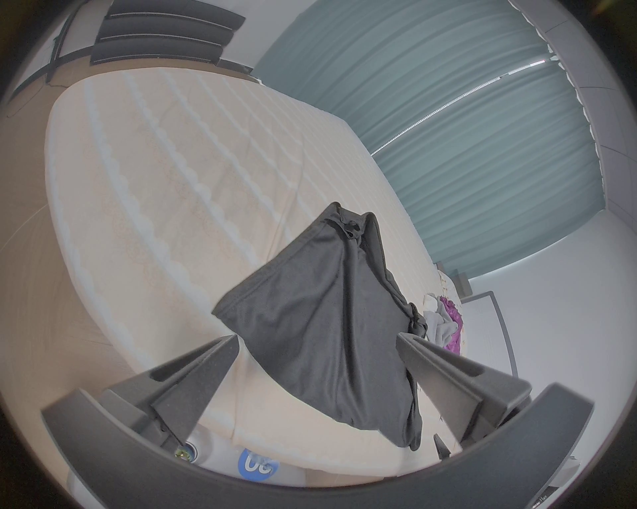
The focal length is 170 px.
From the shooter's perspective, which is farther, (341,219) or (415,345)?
(341,219)

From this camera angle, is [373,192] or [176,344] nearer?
[176,344]

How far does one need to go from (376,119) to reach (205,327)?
1748mm

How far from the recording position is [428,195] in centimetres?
136.7

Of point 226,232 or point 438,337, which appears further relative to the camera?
point 438,337

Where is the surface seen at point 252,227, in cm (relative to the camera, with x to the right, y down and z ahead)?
(-8.2, -3.4, 20.9)

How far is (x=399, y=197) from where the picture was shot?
1.505 meters

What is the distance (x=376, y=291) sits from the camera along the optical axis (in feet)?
1.217

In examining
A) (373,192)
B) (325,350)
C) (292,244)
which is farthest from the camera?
(373,192)

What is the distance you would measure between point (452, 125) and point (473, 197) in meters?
0.655

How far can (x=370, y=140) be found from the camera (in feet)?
4.361

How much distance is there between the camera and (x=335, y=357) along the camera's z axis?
21.5cm

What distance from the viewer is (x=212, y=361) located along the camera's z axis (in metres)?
0.066

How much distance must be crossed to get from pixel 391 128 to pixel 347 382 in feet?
5.609

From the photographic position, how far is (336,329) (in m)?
0.236

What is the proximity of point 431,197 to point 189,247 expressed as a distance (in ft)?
5.822

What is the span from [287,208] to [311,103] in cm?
174.0

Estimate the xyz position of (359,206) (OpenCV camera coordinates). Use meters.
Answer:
(0.122, -0.143, 0.495)

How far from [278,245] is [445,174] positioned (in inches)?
65.97

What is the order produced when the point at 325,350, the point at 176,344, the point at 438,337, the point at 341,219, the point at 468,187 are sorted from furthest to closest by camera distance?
the point at 468,187 → the point at 438,337 → the point at 341,219 → the point at 325,350 → the point at 176,344

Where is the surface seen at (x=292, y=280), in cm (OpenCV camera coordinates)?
(-3.2, 3.3, 21.6)

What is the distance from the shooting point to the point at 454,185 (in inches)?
47.93

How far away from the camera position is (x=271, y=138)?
31.5 cm
